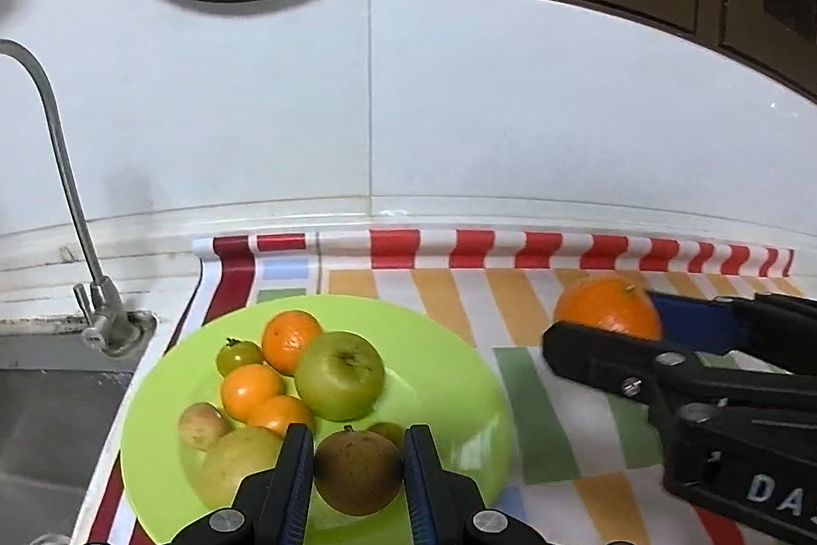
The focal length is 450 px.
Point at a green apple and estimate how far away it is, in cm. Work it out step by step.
Location: (341, 376)
Edges: (322, 419), (357, 335)
Span in the image = √((357 - 322)² + (419 - 335)²) = 91 px
Real span ≈ 5.0 cm
Depth = focal length × real span / span in the image = 450 × 5.0 / 91 = 24.7 cm
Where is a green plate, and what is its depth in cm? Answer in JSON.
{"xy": [458, 405], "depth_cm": 25.6}
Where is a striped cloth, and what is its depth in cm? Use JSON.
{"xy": [582, 470], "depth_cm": 22.6}
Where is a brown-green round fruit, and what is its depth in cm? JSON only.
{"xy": [359, 470], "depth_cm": 11.2}
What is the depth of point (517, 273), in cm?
39.3
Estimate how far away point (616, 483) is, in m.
0.22
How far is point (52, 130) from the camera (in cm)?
23.1
